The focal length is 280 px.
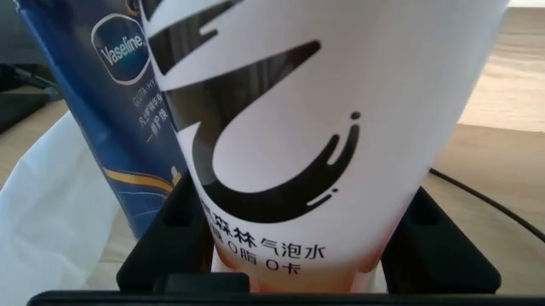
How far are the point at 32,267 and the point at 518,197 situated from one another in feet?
1.36

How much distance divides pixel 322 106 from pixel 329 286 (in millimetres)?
56

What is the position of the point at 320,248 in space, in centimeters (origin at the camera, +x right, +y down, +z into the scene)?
(1.2, 2.4, 7.0)

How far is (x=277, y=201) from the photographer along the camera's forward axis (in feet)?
0.20

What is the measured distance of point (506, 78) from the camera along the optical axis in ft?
1.10

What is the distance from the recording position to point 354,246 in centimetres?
7.2

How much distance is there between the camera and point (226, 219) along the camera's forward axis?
0.07 meters

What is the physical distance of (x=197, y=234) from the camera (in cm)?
7.8

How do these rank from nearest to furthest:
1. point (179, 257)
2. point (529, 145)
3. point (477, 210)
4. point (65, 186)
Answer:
1. point (179, 257)
2. point (65, 186)
3. point (477, 210)
4. point (529, 145)

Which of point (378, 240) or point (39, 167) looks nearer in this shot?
point (378, 240)

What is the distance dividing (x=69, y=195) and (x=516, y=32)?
44.5cm

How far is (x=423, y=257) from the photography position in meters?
0.07

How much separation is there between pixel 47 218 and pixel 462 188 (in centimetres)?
36.4

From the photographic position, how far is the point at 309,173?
0.188 feet

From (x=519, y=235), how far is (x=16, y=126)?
0.62m

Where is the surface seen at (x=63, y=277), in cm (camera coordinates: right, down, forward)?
(-12.7, 7.6, 17.2)

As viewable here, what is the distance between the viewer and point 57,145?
17.4 centimetres

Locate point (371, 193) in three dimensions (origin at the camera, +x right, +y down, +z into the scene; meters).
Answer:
(0.022, 0.009, 0.061)

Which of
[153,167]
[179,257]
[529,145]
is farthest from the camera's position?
[529,145]

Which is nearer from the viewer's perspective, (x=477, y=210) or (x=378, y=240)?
(x=378, y=240)

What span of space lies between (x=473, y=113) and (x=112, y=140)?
419 mm

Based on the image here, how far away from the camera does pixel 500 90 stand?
0.34 meters
